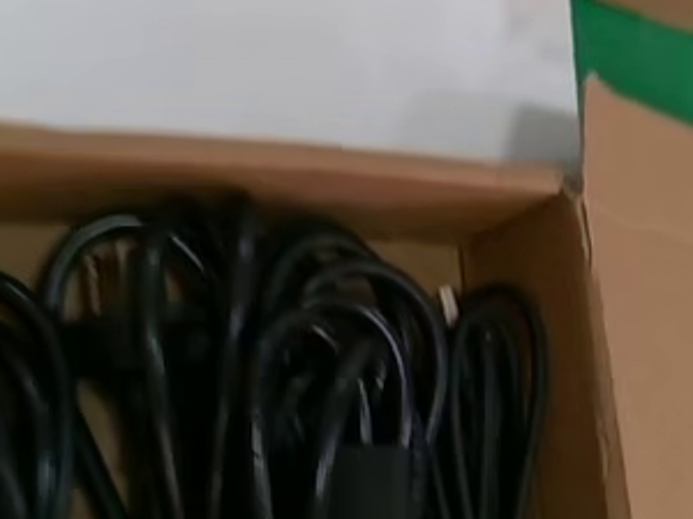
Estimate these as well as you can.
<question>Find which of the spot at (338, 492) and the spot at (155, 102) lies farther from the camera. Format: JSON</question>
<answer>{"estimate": "spot at (155, 102)"}</answer>
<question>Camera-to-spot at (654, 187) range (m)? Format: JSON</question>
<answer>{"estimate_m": 0.316}</answer>
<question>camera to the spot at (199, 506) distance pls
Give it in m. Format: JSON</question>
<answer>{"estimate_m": 0.218}</answer>
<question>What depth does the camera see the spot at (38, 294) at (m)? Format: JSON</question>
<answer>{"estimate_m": 0.231}</answer>
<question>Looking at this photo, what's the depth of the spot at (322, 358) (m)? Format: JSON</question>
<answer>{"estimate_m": 0.233}</answer>
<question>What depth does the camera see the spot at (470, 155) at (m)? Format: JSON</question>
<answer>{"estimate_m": 0.314}</answer>
